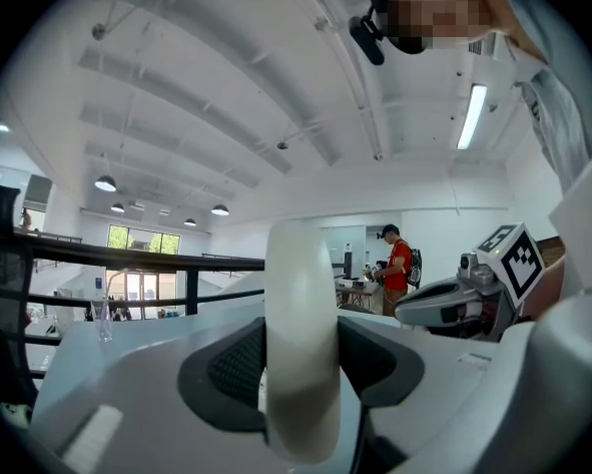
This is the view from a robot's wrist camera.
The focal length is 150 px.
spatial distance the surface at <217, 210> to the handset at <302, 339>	4.59 m
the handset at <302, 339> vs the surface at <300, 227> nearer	the handset at <302, 339>
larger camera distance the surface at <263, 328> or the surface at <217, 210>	the surface at <217, 210>
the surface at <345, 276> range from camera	2.80 m
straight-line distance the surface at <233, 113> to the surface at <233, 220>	3.84 m
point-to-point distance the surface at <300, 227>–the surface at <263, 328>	0.07 m
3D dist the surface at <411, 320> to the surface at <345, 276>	2.87 m
